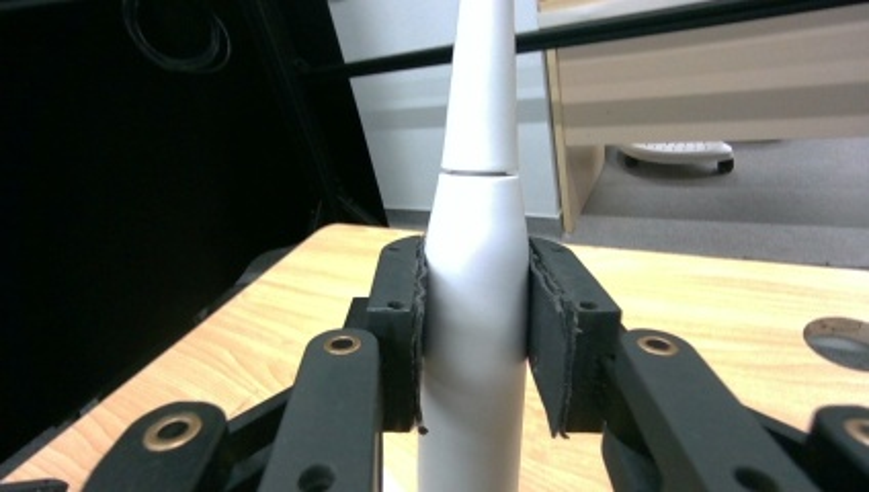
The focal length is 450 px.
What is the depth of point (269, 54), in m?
1.201
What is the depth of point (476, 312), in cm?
9.2
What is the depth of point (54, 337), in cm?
99.7
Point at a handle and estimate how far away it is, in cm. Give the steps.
Location: (472, 308)
Edges: (425, 244), (527, 247)
Apparent span = √((527 − 425)² + (247 − 244)²) = 102 px
True span ≈ 2.2 cm
Distance from the camera = focal length × true span ÷ apparent span = 450 × 2.2 ÷ 102 = 9.7 cm
